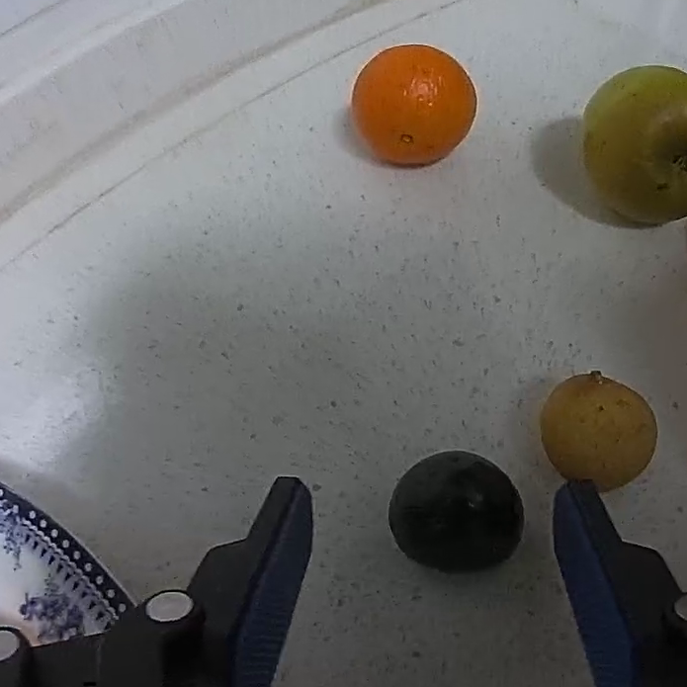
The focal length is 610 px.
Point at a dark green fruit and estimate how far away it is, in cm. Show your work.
Pixel: (457, 511)
Edge pixels: (387, 512), (524, 512)
Size in the image = 524 - 387 = 137 px
True size: about 2.8 cm
Depth = focal length * true size / size in the image = 610 * 2.8 / 137 = 12.5 cm
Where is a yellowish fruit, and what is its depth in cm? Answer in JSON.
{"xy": [599, 431], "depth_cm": 12.4}
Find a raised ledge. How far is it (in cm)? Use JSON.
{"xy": [141, 61], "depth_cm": 20.4}
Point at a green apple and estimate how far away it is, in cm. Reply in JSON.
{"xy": [655, 144], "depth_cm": 15.8}
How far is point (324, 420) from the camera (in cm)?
14.9
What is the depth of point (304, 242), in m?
0.183
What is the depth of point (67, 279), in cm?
17.7
